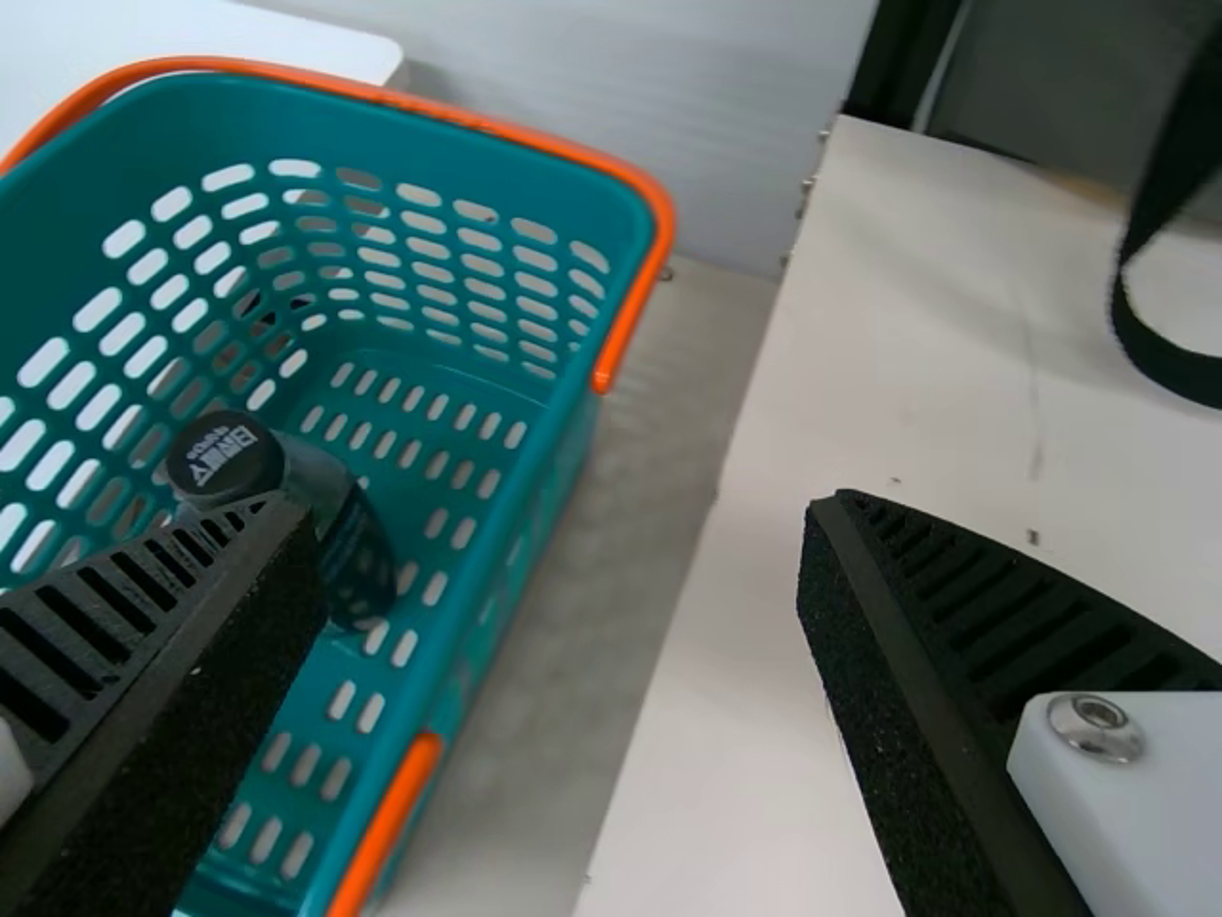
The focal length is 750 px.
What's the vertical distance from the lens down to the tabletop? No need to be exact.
280 mm.
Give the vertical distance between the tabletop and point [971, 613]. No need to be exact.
194 mm.
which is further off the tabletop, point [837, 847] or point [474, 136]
Point [474, 136].
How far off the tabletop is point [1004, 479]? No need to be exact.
0 mm.
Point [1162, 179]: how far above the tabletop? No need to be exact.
119 mm.
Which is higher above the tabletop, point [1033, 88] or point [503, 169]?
Point [1033, 88].
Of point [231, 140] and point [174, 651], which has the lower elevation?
Point [231, 140].
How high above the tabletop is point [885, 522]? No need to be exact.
180 mm.
